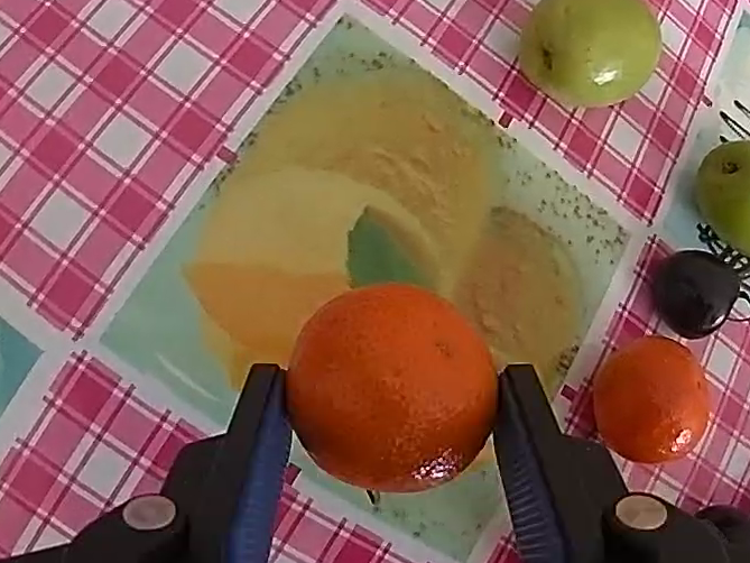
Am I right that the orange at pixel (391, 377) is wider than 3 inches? No
